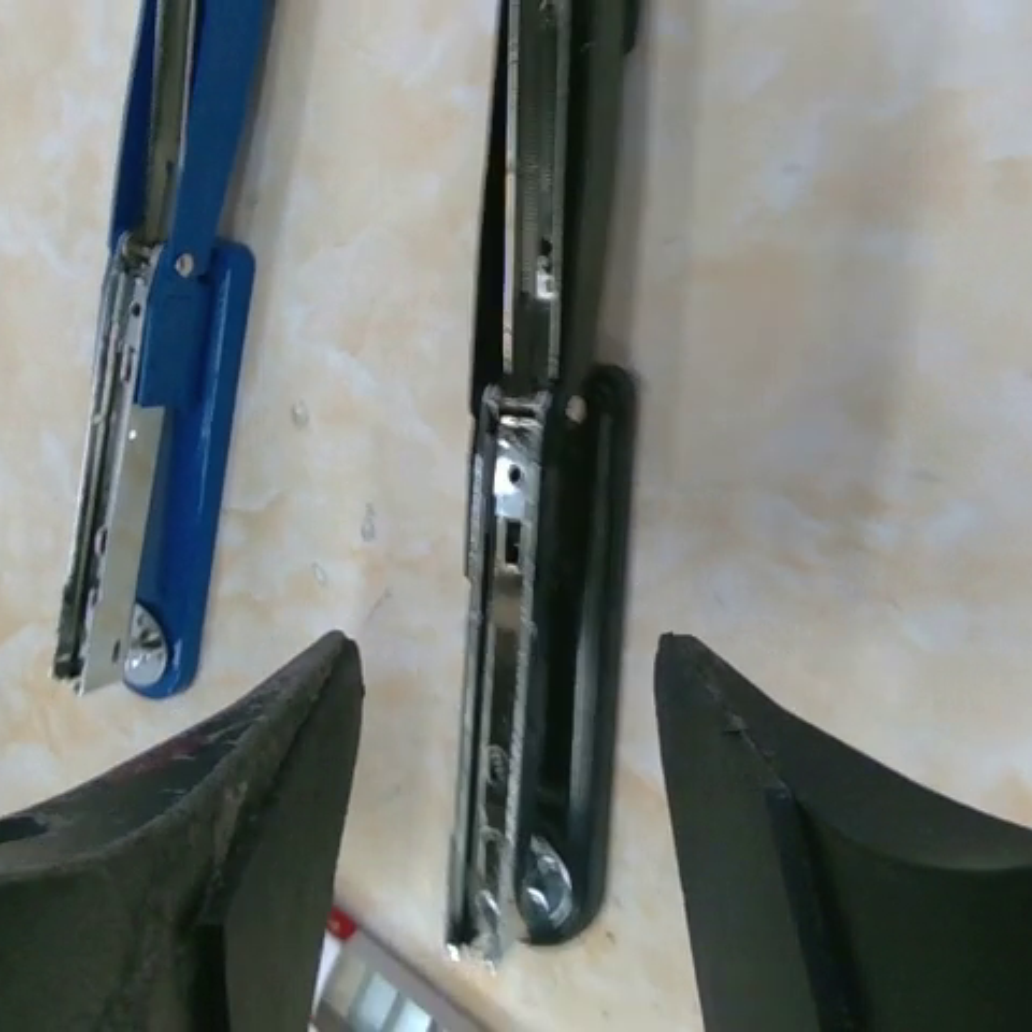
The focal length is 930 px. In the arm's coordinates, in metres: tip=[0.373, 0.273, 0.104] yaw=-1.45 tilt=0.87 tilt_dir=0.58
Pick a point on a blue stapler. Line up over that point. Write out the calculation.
Blue stapler: pixel (179, 269)
Where the gripper would land: (683, 572)
Gap right in the picture: about -0.134 m
Gap up in the picture: about 0.076 m
Picture right, in the arm's axes = (cos(yaw), sin(yaw)) = (cos(-1.45), sin(-1.45)) = (0.121, -0.993)
Picture up, in the arm's axes = (-sin(yaw), cos(yaw)) = (0.993, 0.121)
Move = gap right * picture right + gap up * picture up = -0.134 * (0.121, -0.993) + 0.076 * (0.993, 0.121) = (0.059, 0.142) m
Goal = tip + move = (0.373, 0.273) + (0.059, 0.142) = (0.432, 0.415) m
Distance to move = sqrt(0.059^2 + 0.142^2) = 0.154 m
Already lined up (within 0.02 m)? 0.154 >= 0.02, so no
